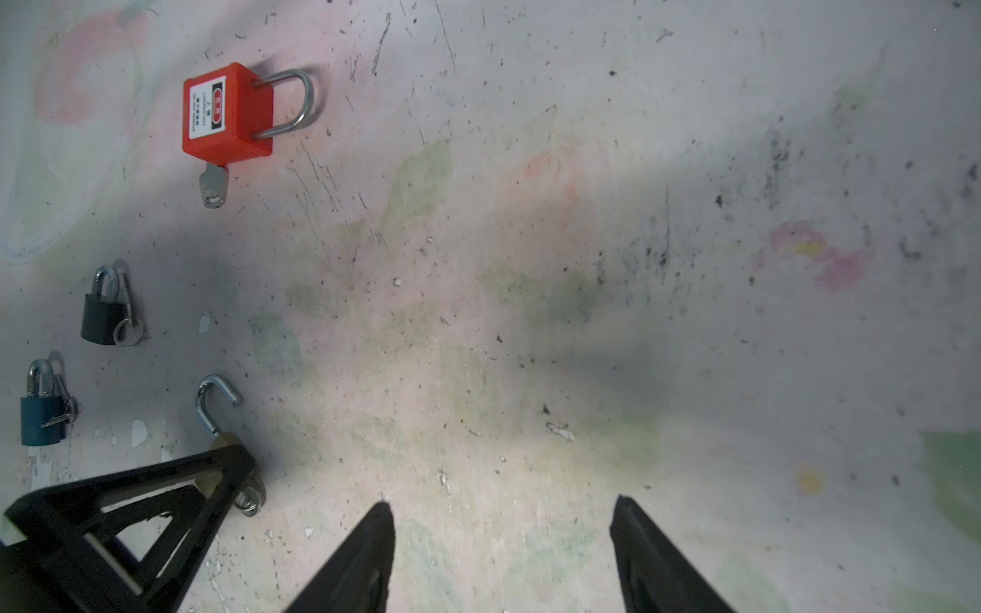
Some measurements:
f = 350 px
[request] With the camera's rightward direction counted as positive, is the sideways correction the gripper needs to line up with the red padlock @ (230, 131) negative or positive?
A. negative
B. positive
[reply] A
[request] If a printed copy of the photo were rotated by 180 degrees twice, where would the red padlock @ (230, 131) be, left or right?
A. right
B. left
[reply] B
[request] Which direction, left or right, would the black padlock @ (103, 313) travel in this view if relocated to the gripper's other side?
A. left
B. right
[reply] B
